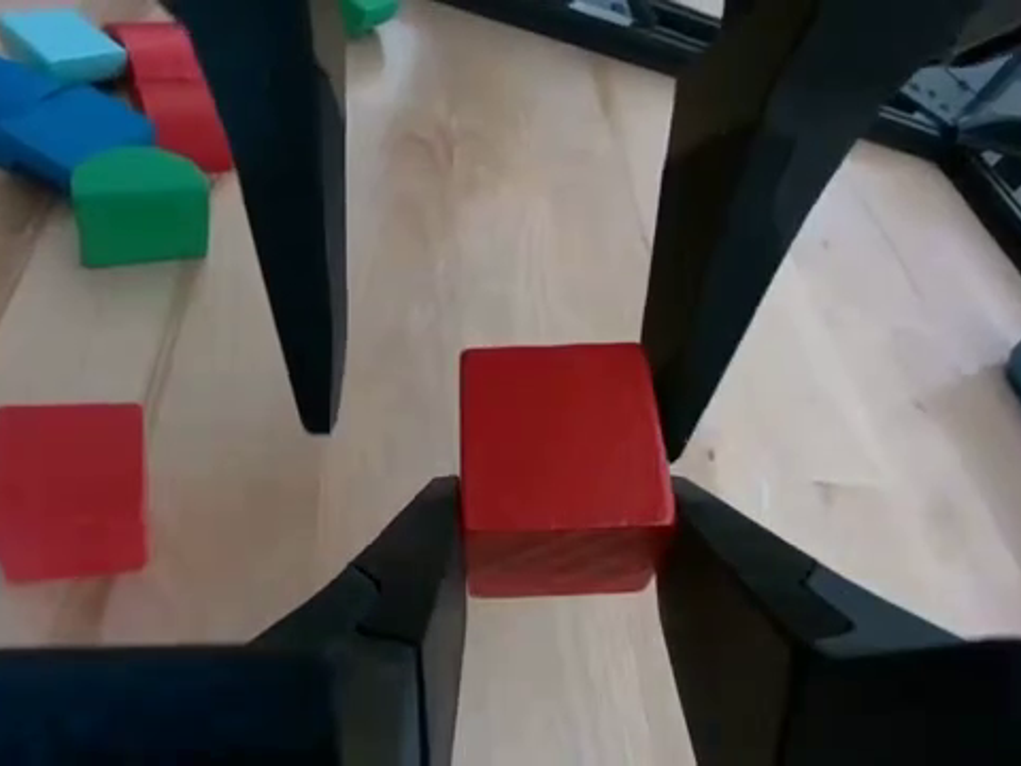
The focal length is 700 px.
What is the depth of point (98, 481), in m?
0.149
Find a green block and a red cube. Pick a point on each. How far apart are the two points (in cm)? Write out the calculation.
Green block: pixel (139, 188), depth ≈ 20.4 cm
Red cube: pixel (64, 496), depth ≈ 14.4 cm
Offset in the image plane ≈ 8.3 cm
Depth offset = 20.4 − 14.4 = 6.0 cm
Total distance = √(offset in the image plane² + depth offset²) = √(8.3² + 6.0²) = 10.2 cm
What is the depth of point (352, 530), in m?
0.193
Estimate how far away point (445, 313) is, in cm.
25.6
